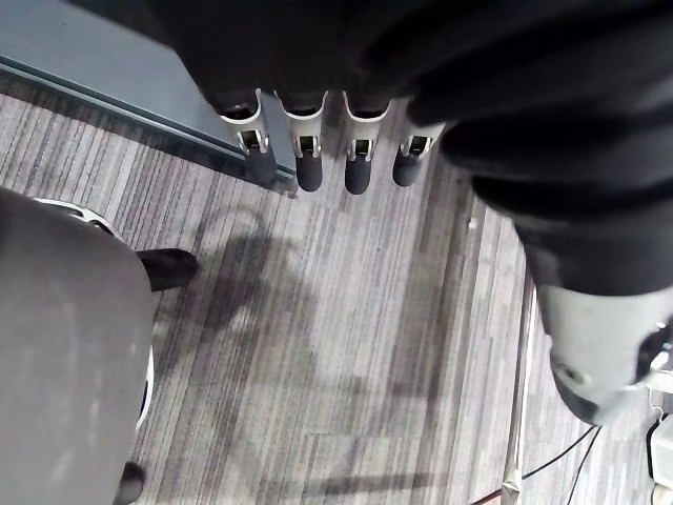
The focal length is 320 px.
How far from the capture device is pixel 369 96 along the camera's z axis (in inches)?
3.30

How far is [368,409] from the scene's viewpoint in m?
0.712

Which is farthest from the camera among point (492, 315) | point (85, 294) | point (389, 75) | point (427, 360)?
point (492, 315)

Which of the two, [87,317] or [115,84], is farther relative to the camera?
[115,84]

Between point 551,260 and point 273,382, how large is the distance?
622 millimetres

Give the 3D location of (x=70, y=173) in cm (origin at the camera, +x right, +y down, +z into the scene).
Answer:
(-42.5, -13.6, 49.3)

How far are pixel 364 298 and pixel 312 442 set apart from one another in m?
0.312

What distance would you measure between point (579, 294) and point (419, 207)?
735 millimetres

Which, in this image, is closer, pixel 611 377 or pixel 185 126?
pixel 611 377

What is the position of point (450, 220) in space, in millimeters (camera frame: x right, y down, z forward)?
(274, -108, 845)

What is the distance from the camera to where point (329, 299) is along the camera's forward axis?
0.679 meters

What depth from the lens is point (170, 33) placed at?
6.8 centimetres

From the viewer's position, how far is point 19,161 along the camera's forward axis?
1.525 ft

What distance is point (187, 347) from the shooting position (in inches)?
22.08

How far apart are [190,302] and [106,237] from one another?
1.375ft

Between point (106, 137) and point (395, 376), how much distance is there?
721 mm

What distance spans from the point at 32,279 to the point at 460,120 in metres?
0.169

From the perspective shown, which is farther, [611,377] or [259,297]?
[259,297]

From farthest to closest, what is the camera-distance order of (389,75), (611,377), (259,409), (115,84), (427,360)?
(427,360)
(259,409)
(115,84)
(611,377)
(389,75)

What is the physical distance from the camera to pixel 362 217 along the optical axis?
0.721m

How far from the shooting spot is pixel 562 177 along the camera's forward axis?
0.063 m

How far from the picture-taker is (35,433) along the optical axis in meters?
0.131

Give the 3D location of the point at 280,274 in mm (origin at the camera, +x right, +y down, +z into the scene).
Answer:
(-132, 25, 635)
